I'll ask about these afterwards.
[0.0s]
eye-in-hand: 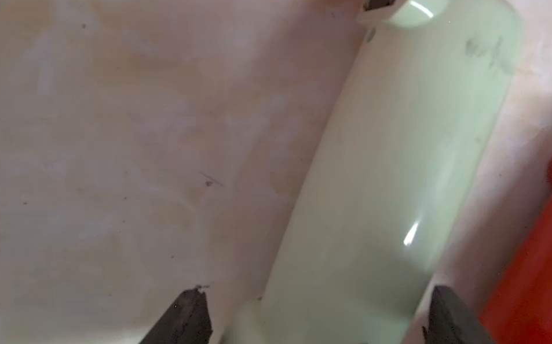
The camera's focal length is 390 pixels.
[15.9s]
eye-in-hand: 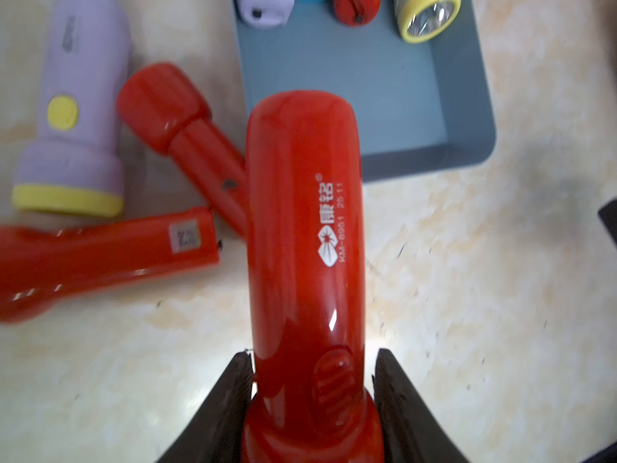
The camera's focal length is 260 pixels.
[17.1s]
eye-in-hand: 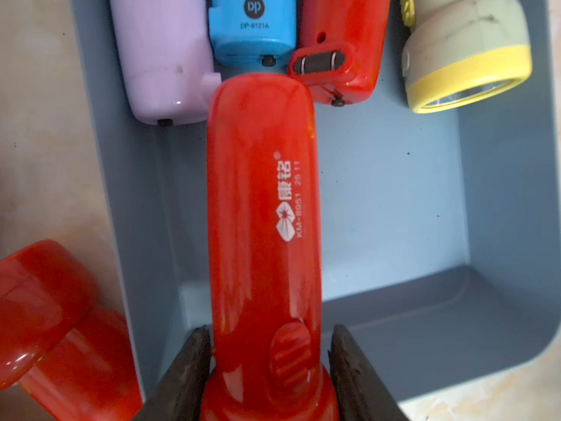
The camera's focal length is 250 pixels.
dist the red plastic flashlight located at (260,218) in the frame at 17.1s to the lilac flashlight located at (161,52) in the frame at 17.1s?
The real-world distance between the red plastic flashlight located at (260,218) in the frame at 17.1s and the lilac flashlight located at (161,52) in the frame at 17.1s is approximately 70 mm.
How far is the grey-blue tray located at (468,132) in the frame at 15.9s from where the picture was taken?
Along the camera's viewing axis, the grey-blue tray located at (468,132) in the frame at 15.9s is 212 mm out.
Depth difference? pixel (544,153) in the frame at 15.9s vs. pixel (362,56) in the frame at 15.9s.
Pixel (544,153) in the frame at 15.9s is farther from the camera than pixel (362,56) in the frame at 15.9s by 51 mm.
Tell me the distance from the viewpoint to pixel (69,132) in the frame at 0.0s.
By my estimate, pixel (69,132) in the frame at 0.0s is 104 mm from the camera.
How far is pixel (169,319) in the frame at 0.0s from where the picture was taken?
The range from the camera to pixel (169,319) in the frame at 0.0s is 91 mm.
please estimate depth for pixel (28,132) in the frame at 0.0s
The z-distance from the camera to pixel (28,132) in the frame at 0.0s is 103 mm.
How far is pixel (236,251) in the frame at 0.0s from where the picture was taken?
The distance from the camera to pixel (236,251) in the frame at 0.0s is 119 mm.
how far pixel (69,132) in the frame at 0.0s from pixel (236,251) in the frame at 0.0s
Measured point to point, pixel (69,132) in the frame at 0.0s and pixel (236,251) in the frame at 0.0s are 54 mm apart.
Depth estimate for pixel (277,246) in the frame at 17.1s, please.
The distance from the camera to pixel (277,246) in the frame at 17.1s is 62 mm.
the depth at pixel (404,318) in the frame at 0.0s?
Pixel (404,318) in the frame at 0.0s sits 81 mm from the camera.
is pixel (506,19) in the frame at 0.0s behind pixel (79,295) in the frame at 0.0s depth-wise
no
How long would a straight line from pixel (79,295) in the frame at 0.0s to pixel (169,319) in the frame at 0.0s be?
The actual distance between pixel (79,295) in the frame at 0.0s and pixel (169,319) in the frame at 0.0s is close to 40 mm.
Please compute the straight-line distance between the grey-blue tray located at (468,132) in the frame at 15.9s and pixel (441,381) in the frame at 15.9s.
The vector from the grey-blue tray located at (468,132) in the frame at 15.9s to pixel (441,381) in the frame at 15.9s has a length of 195 mm.
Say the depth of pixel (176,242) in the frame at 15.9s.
The camera is separated from pixel (176,242) in the frame at 15.9s by 146 mm.
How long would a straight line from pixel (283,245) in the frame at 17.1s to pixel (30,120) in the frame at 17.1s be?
Pixel (283,245) in the frame at 17.1s and pixel (30,120) in the frame at 17.1s sit about 133 mm from each other.
